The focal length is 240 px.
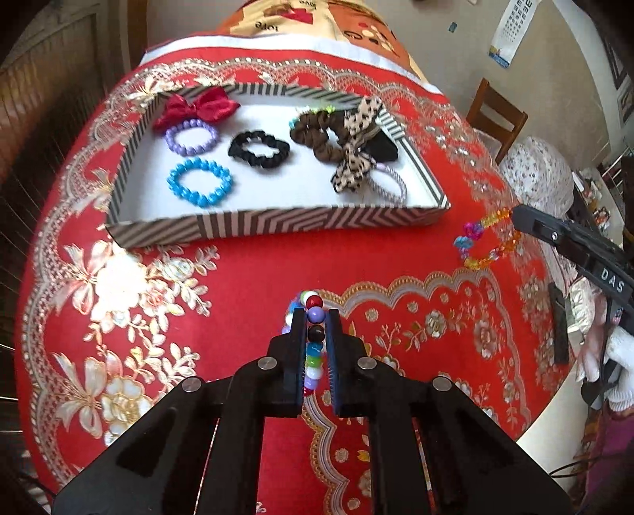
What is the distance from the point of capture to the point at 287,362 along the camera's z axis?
0.262ft

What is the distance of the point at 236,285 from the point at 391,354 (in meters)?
0.14

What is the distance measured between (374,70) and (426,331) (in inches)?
19.96

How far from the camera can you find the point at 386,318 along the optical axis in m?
0.20

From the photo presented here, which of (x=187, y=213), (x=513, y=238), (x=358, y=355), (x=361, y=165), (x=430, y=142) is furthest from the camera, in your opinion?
(x=430, y=142)

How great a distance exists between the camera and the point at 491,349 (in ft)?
0.70

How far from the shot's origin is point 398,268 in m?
0.23

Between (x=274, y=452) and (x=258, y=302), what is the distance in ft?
0.38

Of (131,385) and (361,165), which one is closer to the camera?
(131,385)

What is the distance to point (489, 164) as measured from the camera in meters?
0.44

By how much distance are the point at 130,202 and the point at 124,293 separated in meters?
0.08

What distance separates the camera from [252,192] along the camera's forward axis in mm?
219

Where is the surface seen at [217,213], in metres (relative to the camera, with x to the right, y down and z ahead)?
(-0.068, -0.031, 0.158)

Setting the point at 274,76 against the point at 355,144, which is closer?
the point at 355,144

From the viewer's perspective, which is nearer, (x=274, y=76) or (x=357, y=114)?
(x=357, y=114)

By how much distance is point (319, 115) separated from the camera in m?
0.24

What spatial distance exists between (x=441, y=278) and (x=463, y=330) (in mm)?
61

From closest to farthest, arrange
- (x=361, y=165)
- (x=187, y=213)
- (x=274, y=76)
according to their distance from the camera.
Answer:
1. (x=187, y=213)
2. (x=361, y=165)
3. (x=274, y=76)

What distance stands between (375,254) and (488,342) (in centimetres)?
17.2

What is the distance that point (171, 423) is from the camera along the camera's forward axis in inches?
1.97

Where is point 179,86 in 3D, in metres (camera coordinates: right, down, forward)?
(-0.220, -0.276, 0.275)

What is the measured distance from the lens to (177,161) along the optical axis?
8.39 inches

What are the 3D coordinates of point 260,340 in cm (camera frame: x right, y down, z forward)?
(-4.1, 5.9, 16.5)
